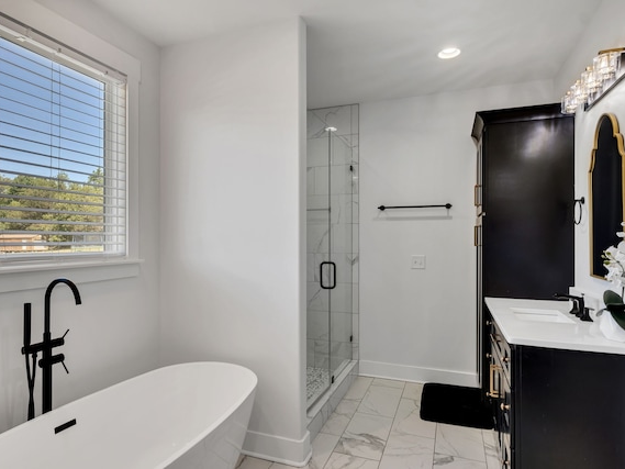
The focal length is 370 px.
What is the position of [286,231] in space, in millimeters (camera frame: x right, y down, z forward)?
(-154, -19, 2147)

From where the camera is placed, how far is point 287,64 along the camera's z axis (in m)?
2.13

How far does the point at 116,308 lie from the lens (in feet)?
7.09

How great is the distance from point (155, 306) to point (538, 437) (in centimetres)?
221

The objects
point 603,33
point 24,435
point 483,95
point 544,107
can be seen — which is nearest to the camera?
point 24,435

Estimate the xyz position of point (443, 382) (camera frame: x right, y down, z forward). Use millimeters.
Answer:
(1142, 1298, 3288)

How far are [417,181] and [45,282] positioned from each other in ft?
9.32

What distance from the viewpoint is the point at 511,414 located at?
167 centimetres

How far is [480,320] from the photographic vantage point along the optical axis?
9.27 ft

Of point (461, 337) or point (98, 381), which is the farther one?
point (461, 337)

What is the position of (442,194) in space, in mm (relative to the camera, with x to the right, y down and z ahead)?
(1137, -348, 3302)

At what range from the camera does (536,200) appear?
2.51 metres

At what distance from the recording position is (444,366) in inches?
130

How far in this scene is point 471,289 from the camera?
3.22m

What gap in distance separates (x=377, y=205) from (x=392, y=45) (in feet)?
4.70

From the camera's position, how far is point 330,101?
139 inches

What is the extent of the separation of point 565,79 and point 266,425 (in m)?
3.08

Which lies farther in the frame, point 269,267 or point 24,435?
point 269,267

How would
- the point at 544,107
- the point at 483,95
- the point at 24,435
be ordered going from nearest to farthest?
the point at 24,435 < the point at 544,107 < the point at 483,95

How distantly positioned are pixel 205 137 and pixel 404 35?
1.40 m

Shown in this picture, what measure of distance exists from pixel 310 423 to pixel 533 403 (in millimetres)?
1277

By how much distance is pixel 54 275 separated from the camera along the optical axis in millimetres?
1807

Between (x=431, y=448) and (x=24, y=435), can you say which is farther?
(x=431, y=448)
